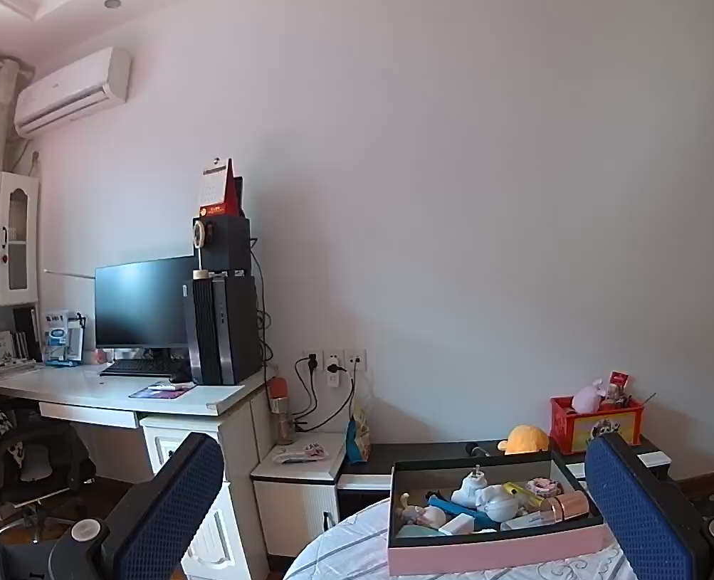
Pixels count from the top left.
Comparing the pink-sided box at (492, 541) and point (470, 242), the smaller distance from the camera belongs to the pink-sided box at (492, 541).
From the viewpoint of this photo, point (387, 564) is 0.49m away.
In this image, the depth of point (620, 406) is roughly 1.42m.
